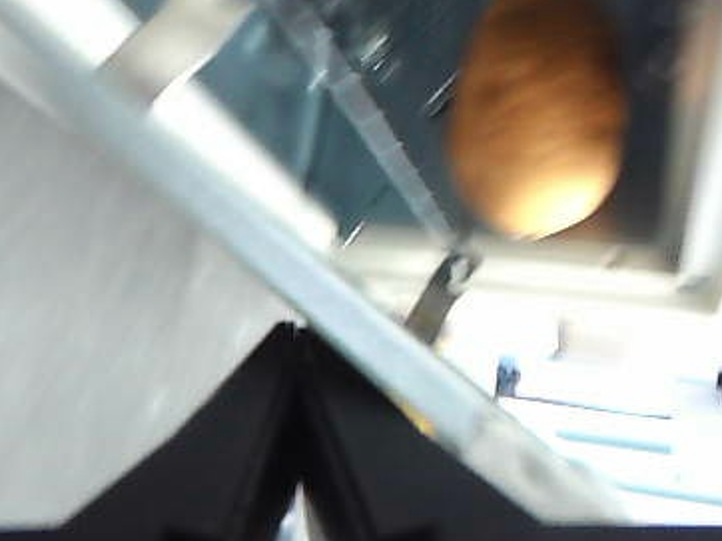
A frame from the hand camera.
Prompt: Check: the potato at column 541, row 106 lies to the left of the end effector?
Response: No.

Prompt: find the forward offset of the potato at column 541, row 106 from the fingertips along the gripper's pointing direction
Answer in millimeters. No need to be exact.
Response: Roughly 174 millimeters.

